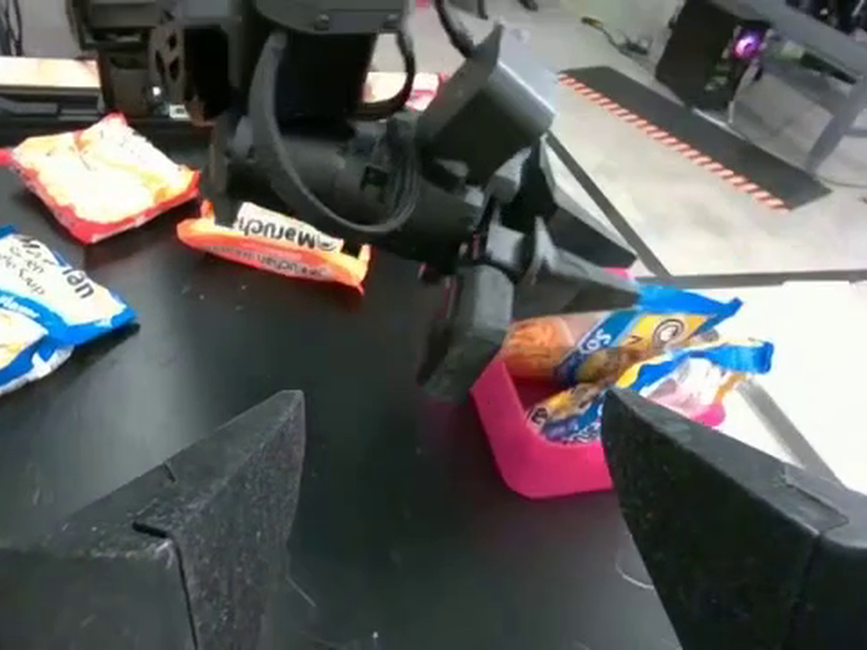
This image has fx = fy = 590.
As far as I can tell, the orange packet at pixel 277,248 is 44 cm from the camera.
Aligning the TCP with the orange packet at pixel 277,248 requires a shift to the left.
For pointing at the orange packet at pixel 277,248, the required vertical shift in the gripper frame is down.
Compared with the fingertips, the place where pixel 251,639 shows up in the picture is lower.
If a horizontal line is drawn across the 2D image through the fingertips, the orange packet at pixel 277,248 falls above it.
